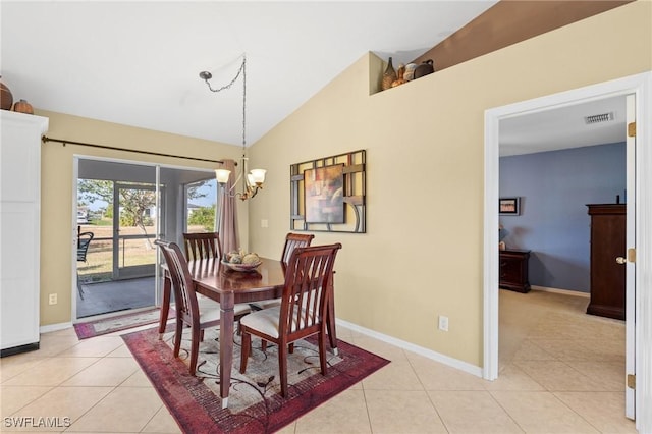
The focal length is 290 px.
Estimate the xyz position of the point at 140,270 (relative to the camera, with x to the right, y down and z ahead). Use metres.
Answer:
(-2.85, 0.82, 4.51)

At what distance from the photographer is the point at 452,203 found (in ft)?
8.31

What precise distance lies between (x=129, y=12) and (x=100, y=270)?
11.7 ft

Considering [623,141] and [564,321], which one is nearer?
[564,321]

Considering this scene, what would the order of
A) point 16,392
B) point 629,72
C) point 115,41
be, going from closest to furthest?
1. point 629,72
2. point 16,392
3. point 115,41

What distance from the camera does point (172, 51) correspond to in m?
2.75

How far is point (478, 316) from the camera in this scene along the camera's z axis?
94.2 inches

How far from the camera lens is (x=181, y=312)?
2498mm

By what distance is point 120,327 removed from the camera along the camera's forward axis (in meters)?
3.30

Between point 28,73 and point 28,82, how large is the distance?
13 cm

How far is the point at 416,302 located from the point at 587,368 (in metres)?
1.47

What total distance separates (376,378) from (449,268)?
1094 mm

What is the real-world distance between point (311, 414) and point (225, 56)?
317 centimetres

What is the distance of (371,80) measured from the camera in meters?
3.19

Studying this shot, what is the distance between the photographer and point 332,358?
263 cm

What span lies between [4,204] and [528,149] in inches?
264

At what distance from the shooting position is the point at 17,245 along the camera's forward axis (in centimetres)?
269

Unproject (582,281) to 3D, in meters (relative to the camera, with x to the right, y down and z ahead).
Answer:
(4.10, 1.03, 4.71)

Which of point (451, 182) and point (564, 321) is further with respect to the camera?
point (564, 321)

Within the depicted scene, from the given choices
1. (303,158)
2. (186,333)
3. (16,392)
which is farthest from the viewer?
(303,158)

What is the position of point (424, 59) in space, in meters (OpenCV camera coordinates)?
(1.11, -1.78, 3.34)

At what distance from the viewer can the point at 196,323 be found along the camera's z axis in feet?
7.52
